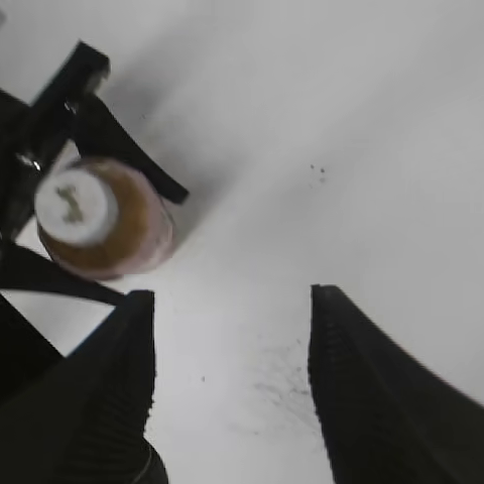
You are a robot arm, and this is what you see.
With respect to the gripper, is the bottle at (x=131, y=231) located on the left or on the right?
left
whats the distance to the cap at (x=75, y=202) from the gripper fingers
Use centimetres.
13.2
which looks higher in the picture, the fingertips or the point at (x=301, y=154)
the point at (x=301, y=154)
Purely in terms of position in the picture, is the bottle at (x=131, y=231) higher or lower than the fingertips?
higher
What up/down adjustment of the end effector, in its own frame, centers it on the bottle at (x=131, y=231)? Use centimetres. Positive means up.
-3.4
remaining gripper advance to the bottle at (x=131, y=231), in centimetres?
12.9
